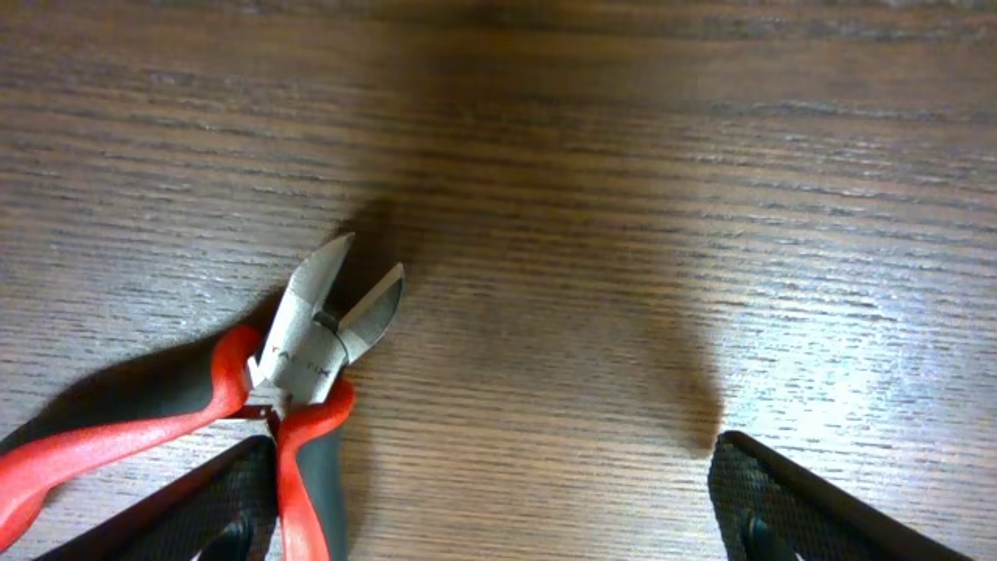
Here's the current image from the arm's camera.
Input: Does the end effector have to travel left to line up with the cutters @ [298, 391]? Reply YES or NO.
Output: YES
